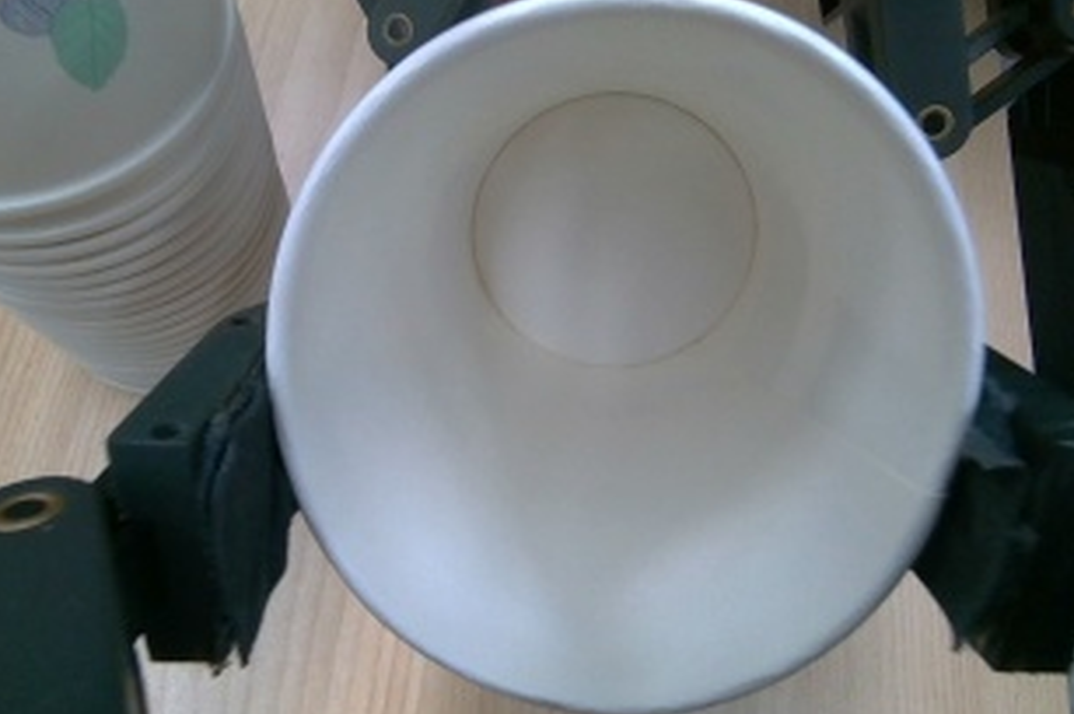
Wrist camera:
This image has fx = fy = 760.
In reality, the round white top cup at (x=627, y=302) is 7 centimetres wide.
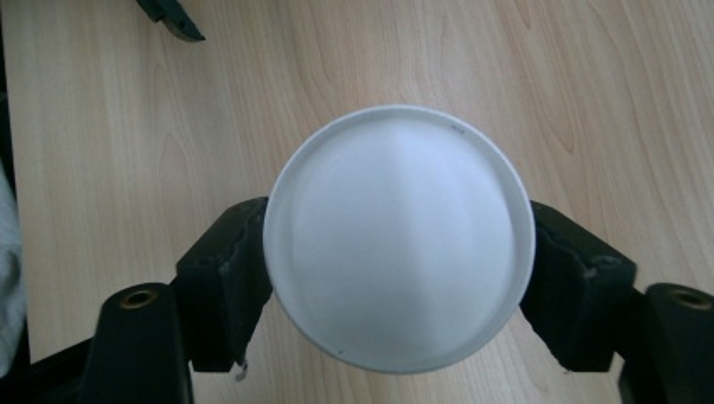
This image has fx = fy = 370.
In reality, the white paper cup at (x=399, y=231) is 6 centimetres wide.
